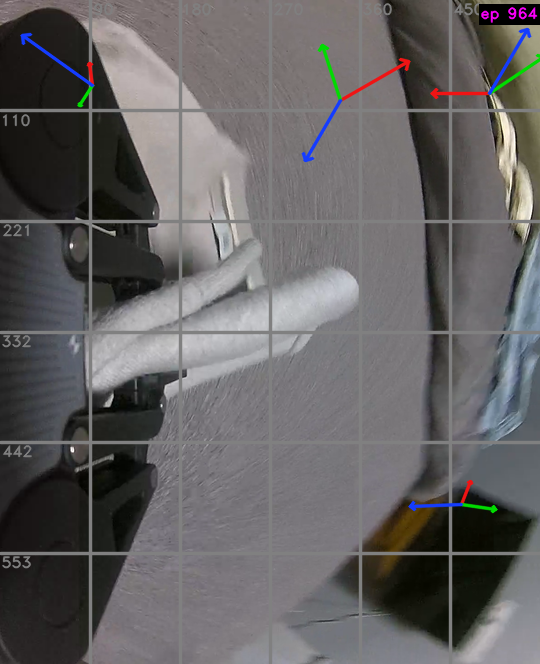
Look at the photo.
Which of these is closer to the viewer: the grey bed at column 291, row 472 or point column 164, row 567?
Point column 164, row 567.

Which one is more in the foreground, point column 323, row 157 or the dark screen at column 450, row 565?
Point column 323, row 157.

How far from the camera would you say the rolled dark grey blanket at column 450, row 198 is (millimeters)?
510 millimetres.

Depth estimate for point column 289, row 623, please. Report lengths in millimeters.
1205 millimetres.

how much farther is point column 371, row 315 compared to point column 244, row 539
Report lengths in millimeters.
74 millimetres.

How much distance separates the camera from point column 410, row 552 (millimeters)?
1289 millimetres.

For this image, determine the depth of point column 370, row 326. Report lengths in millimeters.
500 millimetres.

